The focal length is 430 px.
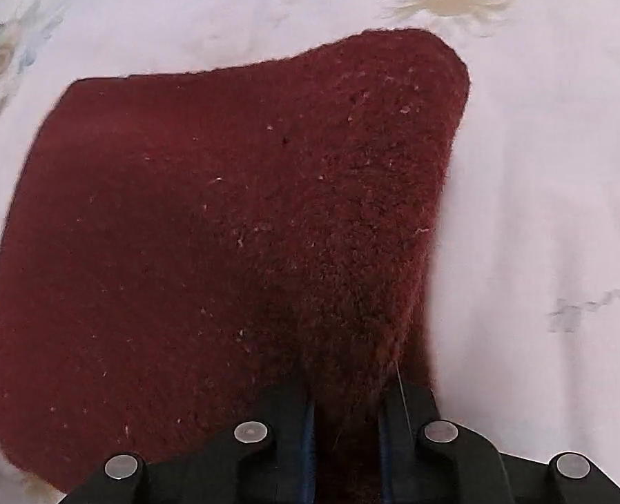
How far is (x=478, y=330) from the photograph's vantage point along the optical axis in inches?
7.55

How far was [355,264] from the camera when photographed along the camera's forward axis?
11.1 centimetres

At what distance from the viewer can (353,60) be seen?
131mm

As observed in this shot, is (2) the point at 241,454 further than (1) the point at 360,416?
No

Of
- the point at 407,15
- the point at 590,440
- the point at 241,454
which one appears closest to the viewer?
the point at 241,454

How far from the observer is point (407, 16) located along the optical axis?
24.7 centimetres

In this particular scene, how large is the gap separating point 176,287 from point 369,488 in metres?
0.094

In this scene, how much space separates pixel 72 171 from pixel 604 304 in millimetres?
279

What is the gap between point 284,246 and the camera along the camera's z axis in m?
0.126

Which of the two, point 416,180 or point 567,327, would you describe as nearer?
point 416,180

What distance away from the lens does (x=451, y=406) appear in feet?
0.612

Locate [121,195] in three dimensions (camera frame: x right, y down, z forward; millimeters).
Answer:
(-84, -24, 174)

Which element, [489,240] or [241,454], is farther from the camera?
[489,240]

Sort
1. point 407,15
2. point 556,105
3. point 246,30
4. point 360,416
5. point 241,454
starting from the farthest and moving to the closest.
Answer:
point 246,30
point 407,15
point 556,105
point 360,416
point 241,454

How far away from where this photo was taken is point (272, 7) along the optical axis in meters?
0.283

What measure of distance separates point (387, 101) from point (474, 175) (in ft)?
0.365

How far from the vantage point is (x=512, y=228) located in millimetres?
198

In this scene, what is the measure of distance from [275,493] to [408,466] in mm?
25

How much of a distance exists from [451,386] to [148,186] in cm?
16.4

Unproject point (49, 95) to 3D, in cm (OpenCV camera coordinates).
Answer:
(-25.5, -14.5, 33.4)

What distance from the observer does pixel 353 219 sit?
11.5cm

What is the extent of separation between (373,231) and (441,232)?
0.110 metres

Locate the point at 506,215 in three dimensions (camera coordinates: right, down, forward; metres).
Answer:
(0.100, -0.018, 0.200)
